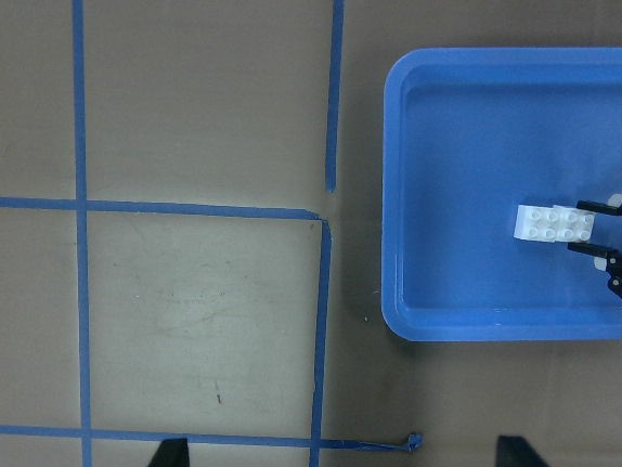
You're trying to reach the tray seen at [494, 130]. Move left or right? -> Right, as far as I can tell.
